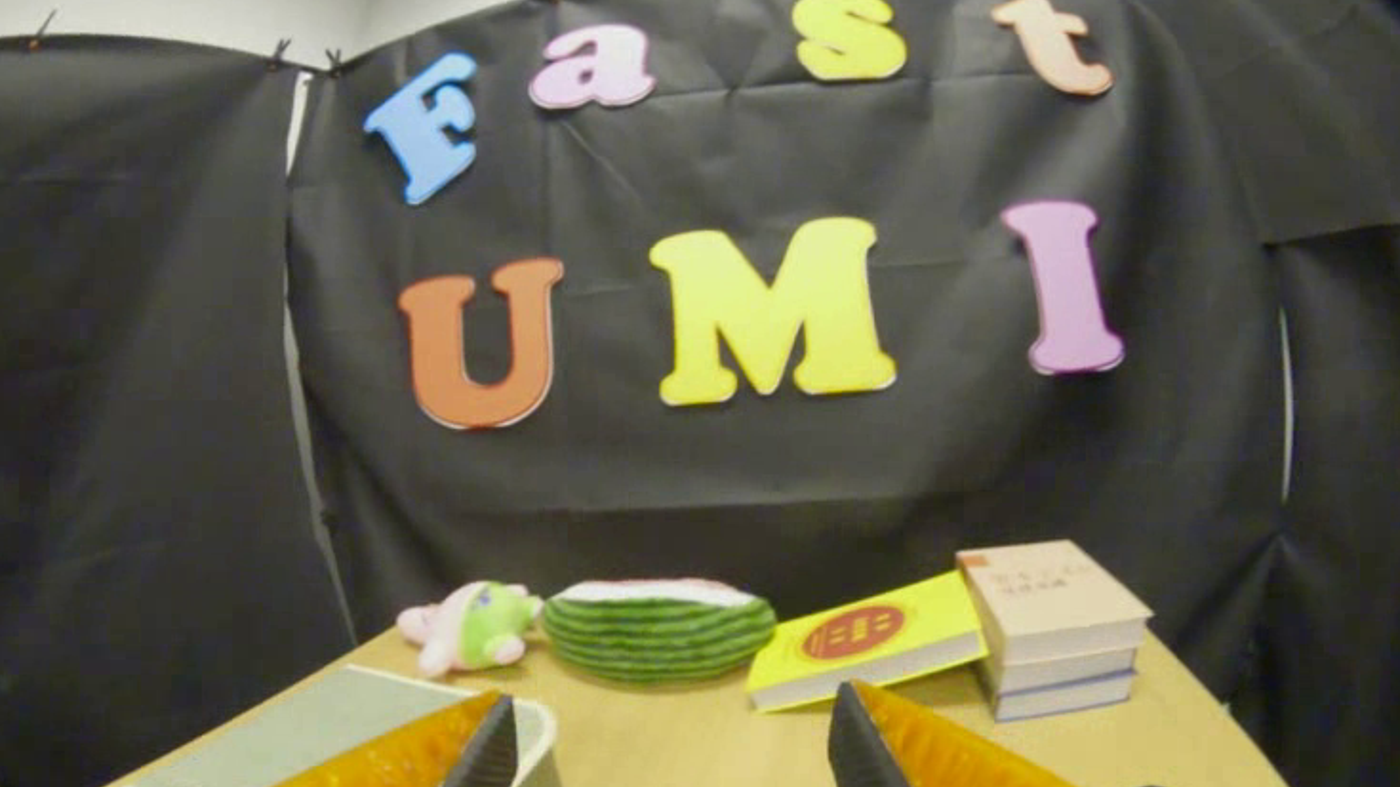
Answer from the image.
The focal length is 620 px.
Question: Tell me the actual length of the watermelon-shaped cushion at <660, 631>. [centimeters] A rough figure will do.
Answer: ~29 centimeters

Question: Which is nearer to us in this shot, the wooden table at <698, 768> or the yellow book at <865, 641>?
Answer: the wooden table

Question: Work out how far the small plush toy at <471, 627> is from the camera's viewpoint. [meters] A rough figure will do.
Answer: ~0.79 meters

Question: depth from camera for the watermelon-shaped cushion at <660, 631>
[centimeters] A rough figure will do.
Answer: ~71 centimeters

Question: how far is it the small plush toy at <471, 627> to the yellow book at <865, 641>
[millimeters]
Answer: ~512 millimeters

